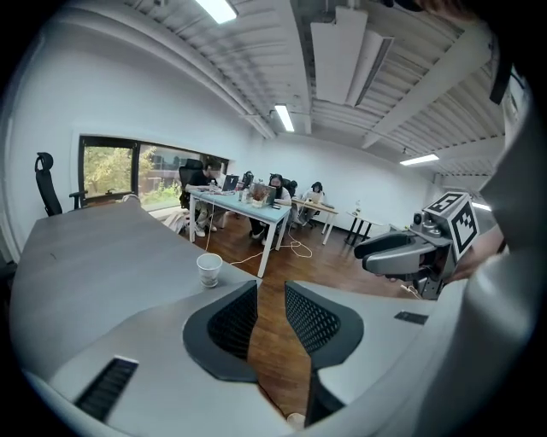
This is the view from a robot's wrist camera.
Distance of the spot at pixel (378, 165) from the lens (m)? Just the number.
3.31
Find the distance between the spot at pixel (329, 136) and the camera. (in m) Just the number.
3.48
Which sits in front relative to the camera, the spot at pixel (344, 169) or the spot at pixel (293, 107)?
spot at pixel (293, 107)
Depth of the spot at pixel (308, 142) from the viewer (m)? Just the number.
3.75
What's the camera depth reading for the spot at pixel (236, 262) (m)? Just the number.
1.56
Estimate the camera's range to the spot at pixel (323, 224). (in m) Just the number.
4.07
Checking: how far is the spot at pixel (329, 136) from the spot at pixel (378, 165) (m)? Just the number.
1.84
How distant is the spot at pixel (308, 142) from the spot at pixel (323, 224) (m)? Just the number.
2.76
